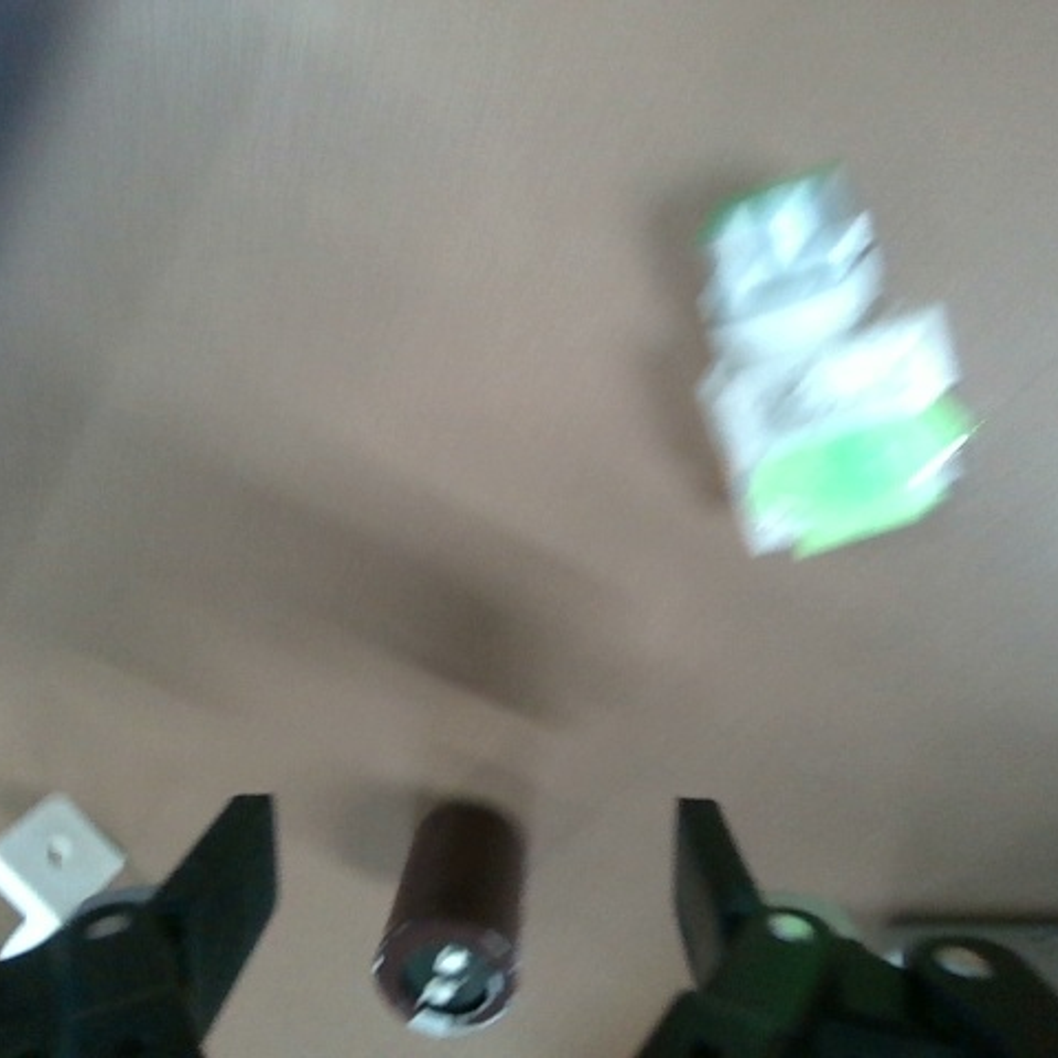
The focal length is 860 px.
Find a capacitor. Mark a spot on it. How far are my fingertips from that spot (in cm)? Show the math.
Where the fingertips would meet: pixel (473, 861), depth ≈ 16.4 cm
Capacitor: pixel (448, 948), depth ≈ 17.3 cm
Forward = object depth - fingertip depth = 17.3 - 16.4 = 0.9 cm
Right of the fingertips ≈ -0.6 cm
Down from the fingertips ≈ 2.1 cm
Straight-line distance = √(forward² + right² + down²) = √(0.9² + (-0.6)² + 2.1²) = 2.4 cm
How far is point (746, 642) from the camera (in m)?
0.192
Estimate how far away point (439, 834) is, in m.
0.202
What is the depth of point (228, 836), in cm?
13.8
